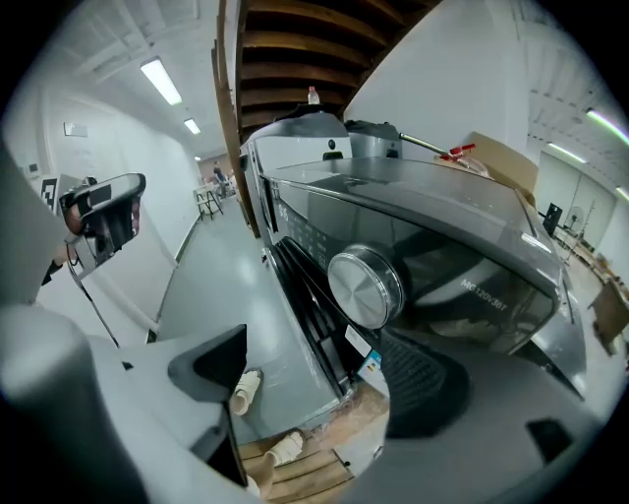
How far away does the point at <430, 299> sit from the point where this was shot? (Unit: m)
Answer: 0.073
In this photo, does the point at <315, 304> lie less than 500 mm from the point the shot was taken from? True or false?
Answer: True.
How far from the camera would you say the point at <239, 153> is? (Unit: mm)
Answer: 1260
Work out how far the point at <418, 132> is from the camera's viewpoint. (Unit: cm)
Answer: 88.8
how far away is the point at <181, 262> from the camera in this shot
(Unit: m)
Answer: 1.649
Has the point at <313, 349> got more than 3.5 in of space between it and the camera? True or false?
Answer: True.
